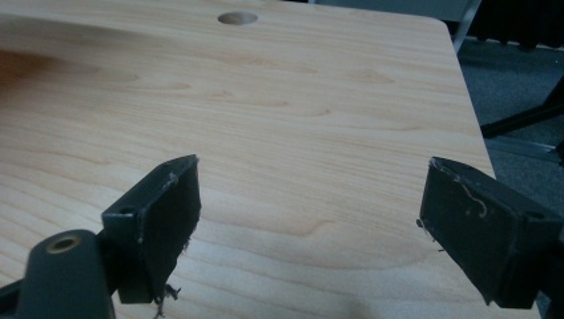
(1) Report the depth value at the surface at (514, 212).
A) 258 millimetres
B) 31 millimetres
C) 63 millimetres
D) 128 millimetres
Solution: C) 63 millimetres
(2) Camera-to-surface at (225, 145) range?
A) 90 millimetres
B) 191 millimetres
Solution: B) 191 millimetres
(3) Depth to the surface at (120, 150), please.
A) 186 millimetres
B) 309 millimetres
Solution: A) 186 millimetres
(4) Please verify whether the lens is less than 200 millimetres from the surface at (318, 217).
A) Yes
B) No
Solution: A) Yes
